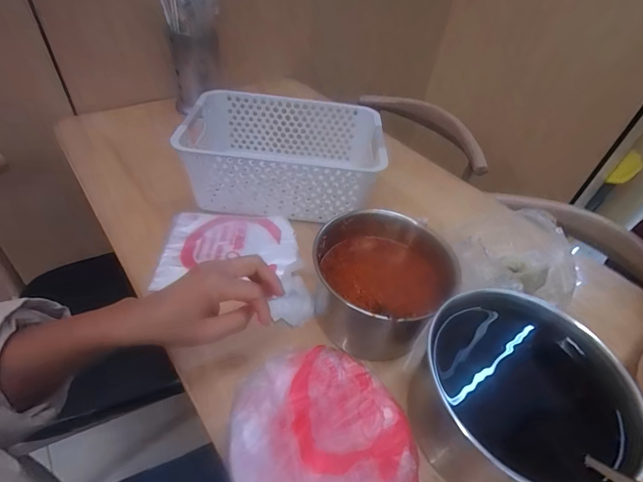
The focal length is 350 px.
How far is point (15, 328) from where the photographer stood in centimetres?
30.9

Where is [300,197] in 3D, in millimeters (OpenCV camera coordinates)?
(-32, -65, 525)

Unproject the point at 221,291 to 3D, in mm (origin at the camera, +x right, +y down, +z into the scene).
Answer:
(-87, 43, 303)

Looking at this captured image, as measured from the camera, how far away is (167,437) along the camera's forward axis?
3.033 ft

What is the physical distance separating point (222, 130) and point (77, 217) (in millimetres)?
477

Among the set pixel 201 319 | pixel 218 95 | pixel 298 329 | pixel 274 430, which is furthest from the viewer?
pixel 218 95

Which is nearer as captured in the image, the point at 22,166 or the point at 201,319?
the point at 201,319

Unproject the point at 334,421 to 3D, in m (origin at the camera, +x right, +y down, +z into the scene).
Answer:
(0.010, 0.145, 0.285)

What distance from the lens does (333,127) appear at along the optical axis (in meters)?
0.633

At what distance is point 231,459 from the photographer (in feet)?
0.853

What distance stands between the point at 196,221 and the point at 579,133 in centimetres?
112.0

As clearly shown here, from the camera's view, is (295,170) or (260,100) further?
(260,100)

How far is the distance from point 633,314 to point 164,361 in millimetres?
749

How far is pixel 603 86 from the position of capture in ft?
3.210

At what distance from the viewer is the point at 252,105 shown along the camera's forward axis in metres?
0.603

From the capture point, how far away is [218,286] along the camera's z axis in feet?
0.989

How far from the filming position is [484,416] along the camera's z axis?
32.8 cm

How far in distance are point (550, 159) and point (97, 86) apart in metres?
1.298

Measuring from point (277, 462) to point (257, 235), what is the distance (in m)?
0.317

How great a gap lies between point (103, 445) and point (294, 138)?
2.854 feet

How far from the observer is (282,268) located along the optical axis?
47.8cm

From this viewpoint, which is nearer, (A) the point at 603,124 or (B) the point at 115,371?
(B) the point at 115,371

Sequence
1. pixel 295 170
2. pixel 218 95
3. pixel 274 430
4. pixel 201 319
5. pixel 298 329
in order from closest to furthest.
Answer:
pixel 274 430 → pixel 201 319 → pixel 298 329 → pixel 295 170 → pixel 218 95
